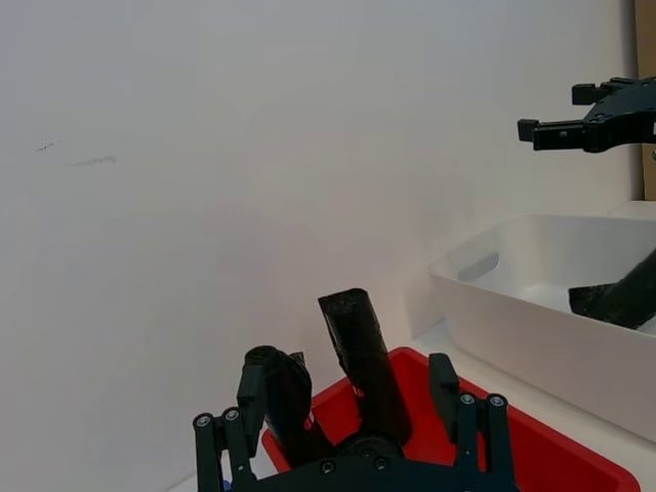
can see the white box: True.
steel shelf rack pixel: Not in view.
